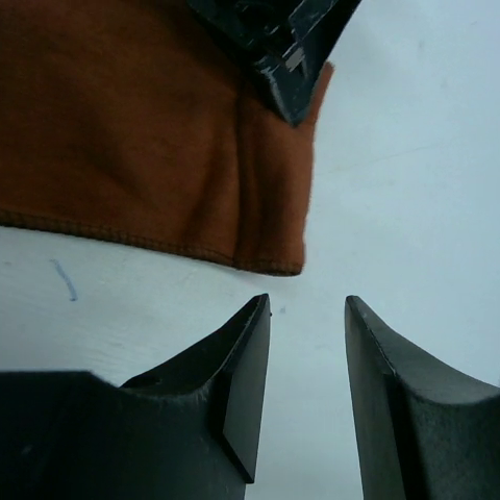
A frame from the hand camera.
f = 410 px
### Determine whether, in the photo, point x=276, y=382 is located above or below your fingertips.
below

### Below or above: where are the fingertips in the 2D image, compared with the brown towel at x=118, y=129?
below

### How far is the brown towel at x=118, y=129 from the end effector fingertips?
143 millimeters

